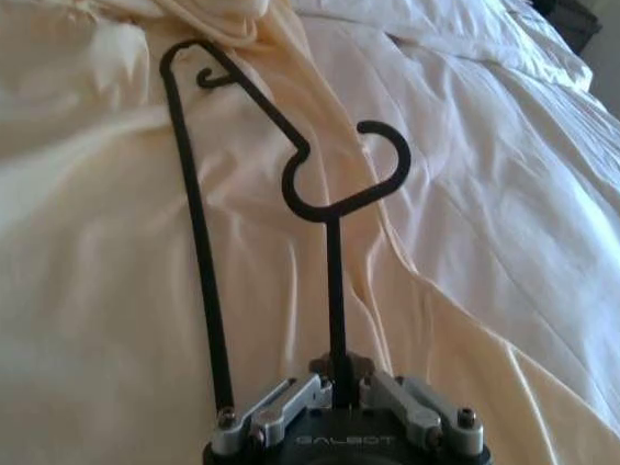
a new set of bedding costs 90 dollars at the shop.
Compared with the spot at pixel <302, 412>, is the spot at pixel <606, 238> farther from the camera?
Yes
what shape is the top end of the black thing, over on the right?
it's curved round into an open hook.
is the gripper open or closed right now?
looks closed on the hanger
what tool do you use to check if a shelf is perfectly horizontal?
a spirit level
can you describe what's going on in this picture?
a gripper at the bottom of the view is holding a black clothes hanger over a bed. the bedding is rumpled, with cream fabric on the left and paler, whitish fabric on the right. there's a small dark area in the top right corner.
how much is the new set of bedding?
90 dollars
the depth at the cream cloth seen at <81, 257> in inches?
8.6
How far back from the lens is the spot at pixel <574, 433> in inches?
10.5
